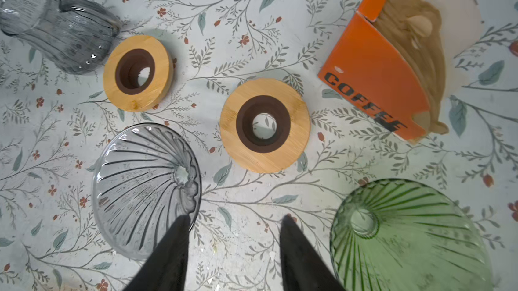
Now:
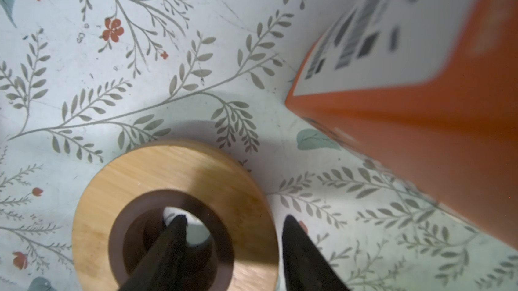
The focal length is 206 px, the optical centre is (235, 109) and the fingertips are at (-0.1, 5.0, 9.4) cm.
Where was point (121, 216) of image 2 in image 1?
[244, 105]
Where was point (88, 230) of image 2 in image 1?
[229, 109]
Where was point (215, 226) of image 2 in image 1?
[284, 111]
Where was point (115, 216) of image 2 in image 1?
[242, 104]
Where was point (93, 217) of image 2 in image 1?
[232, 104]
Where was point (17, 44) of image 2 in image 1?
[202, 42]
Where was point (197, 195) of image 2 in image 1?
[277, 98]
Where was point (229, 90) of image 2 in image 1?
[292, 68]
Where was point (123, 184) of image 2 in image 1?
[248, 92]
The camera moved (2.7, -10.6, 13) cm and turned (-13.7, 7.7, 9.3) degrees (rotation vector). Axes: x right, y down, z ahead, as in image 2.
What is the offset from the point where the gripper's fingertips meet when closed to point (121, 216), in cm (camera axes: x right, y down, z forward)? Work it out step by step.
Match in image 1: (244, 105)
Lens distortion: small
With the camera's turn undone = (244, 105) rotated by (13.7, -7.7, -9.3) degrees = (211, 55)
Parallax in y = 55 - 216 = -161 px
Pixels from centre = 55 - 109 = -54 px
Depth = (focal length × move down - pixels from centre × move ahead) / parallax = (206 × (-10.6) - (-54) × 13) / (-161) = (-2183.6 - (-702)) / (-161) = -1481.6 / (-161) = 9.2 cm
Right of the camera ≈ -5.1 cm
Down from the camera ≈ 4.5 cm
From the fingertips = (right, down, depth) - fingertips = (-5.1, 4.5, 9.2) - (-0.1, 5.0, 9.4) = (-5.0, -0.5, -0.2) cm
Between the fingers? maybe
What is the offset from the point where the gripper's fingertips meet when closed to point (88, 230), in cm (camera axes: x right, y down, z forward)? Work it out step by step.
Match in image 1: (229, 109)
Lens distortion: small
With the camera's turn undone = (229, 109) rotated by (13.7, -7.7, -9.3) degrees = (196, 62)
Parallax in y = 62 - 230 = -168 px
Pixels from centre = 62 - 109 = -47 px
Depth = (focal length × move down - pixels from centre × move ahead) / parallax = (206 × (-10.6) - (-47) × 13) / (-168) = (-2183.6 - (-611)) / (-168) = -1572.6 / (-168) = 9.4 cm
Right of the camera ≈ -6.6 cm
Down from the camera ≈ 5.2 cm
From the fingertips = (right, down, depth) - fingertips = (-6.6, 5.2, 9.4) - (-0.1, 5.0, 9.4) = (-6.5, 0.2, 0.0) cm
Between the fingers? no
